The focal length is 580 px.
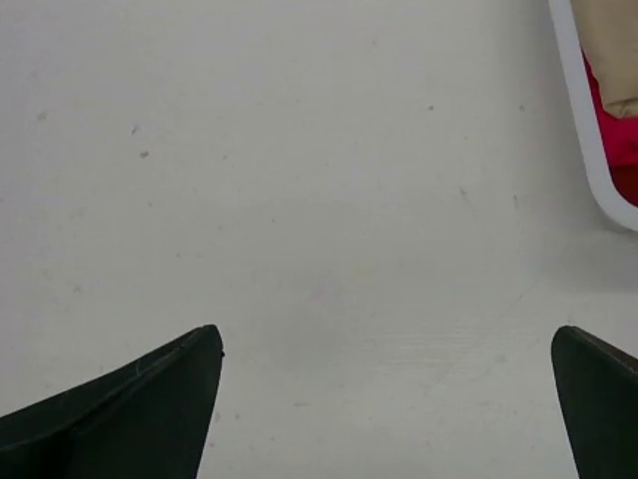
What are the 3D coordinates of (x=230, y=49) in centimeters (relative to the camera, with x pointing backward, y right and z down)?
(-54.2, -7.8, -17.1)

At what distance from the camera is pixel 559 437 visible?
0.385 meters

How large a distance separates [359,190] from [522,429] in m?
0.224

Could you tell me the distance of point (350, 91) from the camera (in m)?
0.506

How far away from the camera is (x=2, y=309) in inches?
19.51

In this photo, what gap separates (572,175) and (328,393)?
0.257 m

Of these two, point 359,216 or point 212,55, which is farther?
point 212,55

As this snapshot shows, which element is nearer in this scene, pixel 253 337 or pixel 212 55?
pixel 253 337

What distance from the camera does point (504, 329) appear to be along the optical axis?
1.367 feet

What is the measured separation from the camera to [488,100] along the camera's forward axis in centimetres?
48.0

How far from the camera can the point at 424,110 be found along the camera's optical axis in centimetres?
48.8

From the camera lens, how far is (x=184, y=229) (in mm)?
491

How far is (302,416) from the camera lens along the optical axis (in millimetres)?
423

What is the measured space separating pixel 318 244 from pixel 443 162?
0.122 m

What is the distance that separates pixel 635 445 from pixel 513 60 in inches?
17.83

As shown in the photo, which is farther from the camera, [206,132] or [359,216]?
[206,132]

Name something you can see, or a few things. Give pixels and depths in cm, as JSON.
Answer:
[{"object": "desk", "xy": [277, 130], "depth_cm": 50.6}, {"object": "white basket", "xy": [578, 115], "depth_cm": 35.2}]

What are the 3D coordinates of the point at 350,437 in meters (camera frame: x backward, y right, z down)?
(-0.412, 0.023, 0.143)
